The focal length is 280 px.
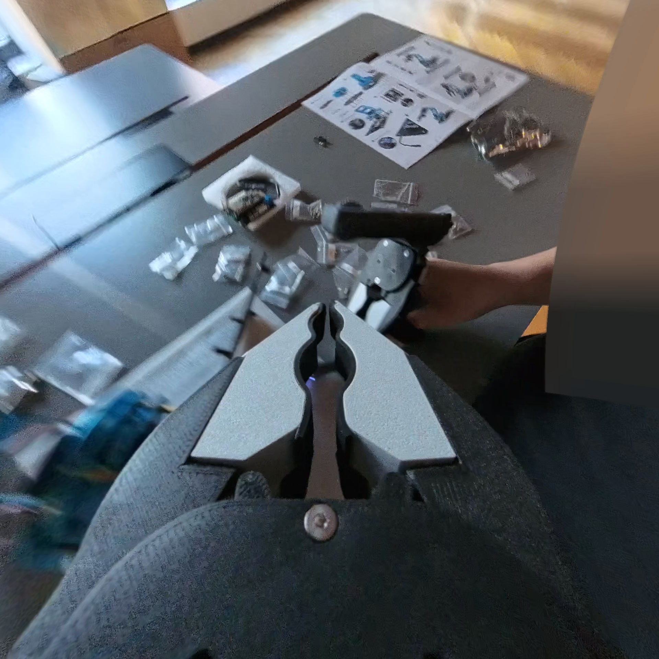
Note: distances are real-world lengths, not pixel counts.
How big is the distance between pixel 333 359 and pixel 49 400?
0.34 metres

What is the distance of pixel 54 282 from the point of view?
0.40m

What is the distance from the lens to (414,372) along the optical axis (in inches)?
3.50

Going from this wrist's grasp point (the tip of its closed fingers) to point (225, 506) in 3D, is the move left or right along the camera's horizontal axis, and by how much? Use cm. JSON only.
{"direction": "left", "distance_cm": 1.9}

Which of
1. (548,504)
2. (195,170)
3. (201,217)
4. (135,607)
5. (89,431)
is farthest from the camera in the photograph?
(195,170)

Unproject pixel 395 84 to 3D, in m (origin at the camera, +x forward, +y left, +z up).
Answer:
(0.577, -0.137, 0.511)

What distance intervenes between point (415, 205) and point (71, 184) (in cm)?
60.0

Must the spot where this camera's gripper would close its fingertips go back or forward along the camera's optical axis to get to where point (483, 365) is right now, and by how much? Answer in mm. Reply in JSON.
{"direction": "forward", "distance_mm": 194}

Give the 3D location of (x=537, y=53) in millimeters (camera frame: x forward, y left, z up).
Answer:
(2525, -1898, 2525)

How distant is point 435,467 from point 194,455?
56 millimetres

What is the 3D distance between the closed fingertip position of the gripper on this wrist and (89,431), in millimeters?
177

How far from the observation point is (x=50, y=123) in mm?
1211

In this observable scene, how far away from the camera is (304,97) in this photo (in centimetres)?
59.2

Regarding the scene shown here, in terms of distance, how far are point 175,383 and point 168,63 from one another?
6.201 feet

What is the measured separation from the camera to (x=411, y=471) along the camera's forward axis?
0.06 m

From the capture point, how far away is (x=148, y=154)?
1.701 feet

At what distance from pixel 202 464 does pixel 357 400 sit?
0.04 metres

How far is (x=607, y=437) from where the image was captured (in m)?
0.21

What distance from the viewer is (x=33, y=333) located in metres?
0.37

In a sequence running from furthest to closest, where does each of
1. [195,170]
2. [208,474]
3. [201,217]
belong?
1. [195,170]
2. [201,217]
3. [208,474]

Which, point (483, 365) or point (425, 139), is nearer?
point (483, 365)

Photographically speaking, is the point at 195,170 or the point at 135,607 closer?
the point at 135,607

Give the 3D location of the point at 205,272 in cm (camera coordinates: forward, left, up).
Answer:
(40.8, 18.3, 8.4)

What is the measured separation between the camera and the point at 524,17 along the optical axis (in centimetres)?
281.3

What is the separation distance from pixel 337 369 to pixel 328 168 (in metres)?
0.49

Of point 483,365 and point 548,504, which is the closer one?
point 548,504

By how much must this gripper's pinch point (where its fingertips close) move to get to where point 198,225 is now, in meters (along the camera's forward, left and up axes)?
(0.291, 0.210, 0.152)
